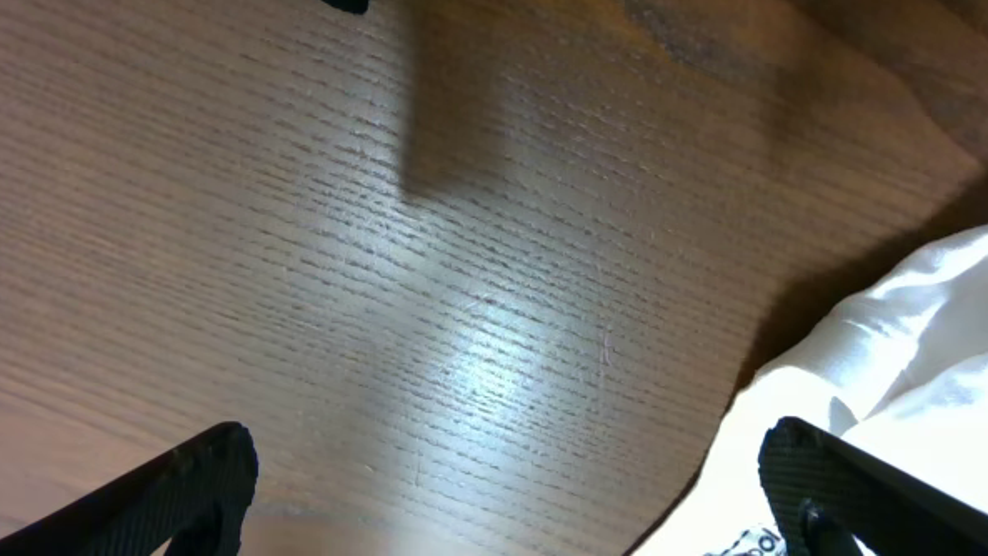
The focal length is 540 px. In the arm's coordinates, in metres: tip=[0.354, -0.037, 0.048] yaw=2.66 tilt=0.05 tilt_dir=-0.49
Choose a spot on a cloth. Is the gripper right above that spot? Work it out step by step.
Cloth: pixel (910, 373)
Spot straight below the gripper: (515, 285)
Offset right in the image ≈ 0.113 m
Offset up in the image ≈ -0.024 m
Image right, in the arm's axes = (cos(yaw), sin(yaw)) = (cos(2.66), sin(2.66)) = (-0.886, 0.463)
Image up, in the arm's axes = (-sin(yaw), cos(yaw)) = (-0.463, -0.886)
Move = offset right × image right + offset up × image up = 0.113 × (-0.886, 0.463) + (-0.024) × (-0.463, -0.886) = (-0.089, 0.074) m
Goal = tip + move = (0.354, -0.037) + (-0.089, 0.074) = (0.265, 0.037) m
Distance to move = √((-0.089)² + 0.074²) = 0.116 m
Lined up (within 0.02 m)? 0.116 ≥ 0.02, so no
